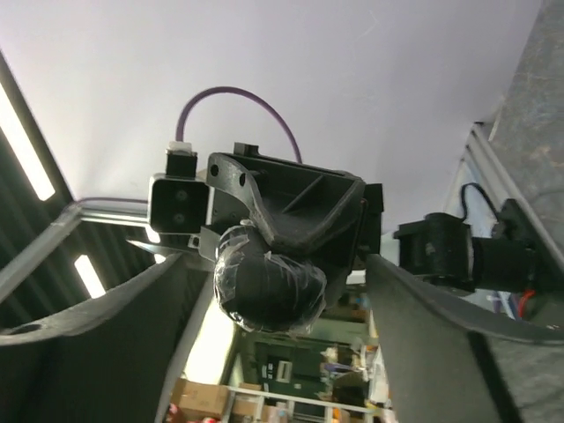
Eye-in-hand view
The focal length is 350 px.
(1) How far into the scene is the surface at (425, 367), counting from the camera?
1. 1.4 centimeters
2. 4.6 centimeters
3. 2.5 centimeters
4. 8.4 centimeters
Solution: 4.
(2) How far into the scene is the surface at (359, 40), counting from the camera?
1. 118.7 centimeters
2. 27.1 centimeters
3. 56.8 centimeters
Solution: 3.
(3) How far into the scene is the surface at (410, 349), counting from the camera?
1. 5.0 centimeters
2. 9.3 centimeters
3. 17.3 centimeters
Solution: 2.
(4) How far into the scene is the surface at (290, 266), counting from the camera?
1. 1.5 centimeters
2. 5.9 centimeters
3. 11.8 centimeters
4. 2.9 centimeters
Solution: 3.
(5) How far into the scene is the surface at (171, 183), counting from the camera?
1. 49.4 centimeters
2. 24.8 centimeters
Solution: 2.
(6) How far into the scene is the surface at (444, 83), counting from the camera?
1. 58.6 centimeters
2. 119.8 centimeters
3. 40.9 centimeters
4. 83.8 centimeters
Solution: 1.
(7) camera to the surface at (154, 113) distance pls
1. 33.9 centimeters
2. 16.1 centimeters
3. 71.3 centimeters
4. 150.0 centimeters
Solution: 3.
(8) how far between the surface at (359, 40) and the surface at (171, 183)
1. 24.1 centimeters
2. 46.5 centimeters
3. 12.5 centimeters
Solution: 2.
